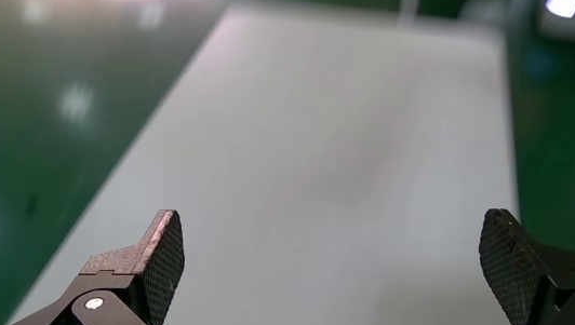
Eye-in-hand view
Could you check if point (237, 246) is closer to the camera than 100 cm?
Yes.

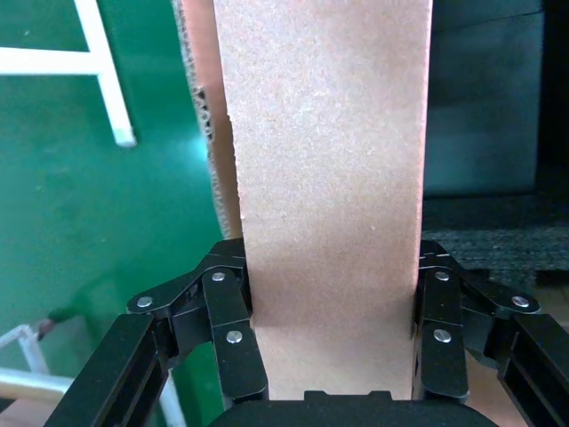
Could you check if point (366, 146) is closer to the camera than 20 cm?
Yes.

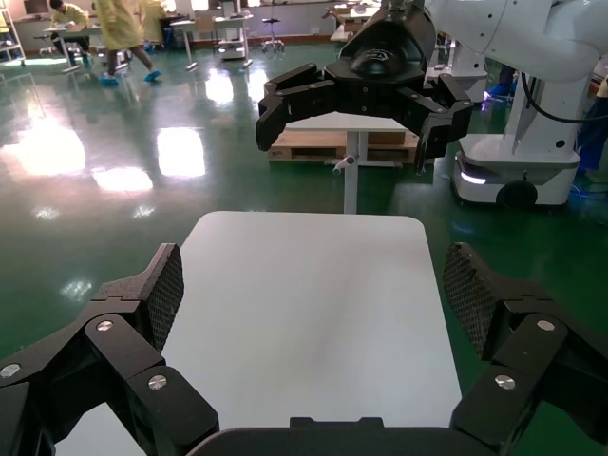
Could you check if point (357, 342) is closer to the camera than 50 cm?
No.

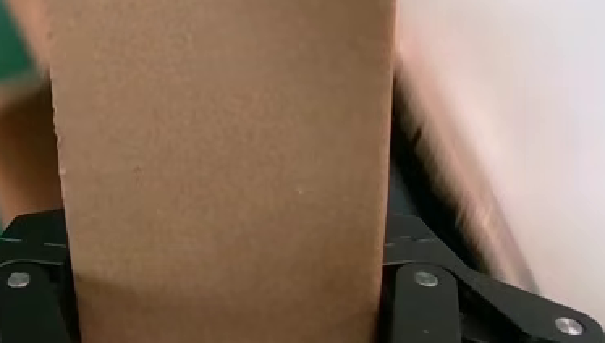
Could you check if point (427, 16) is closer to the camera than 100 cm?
Yes.

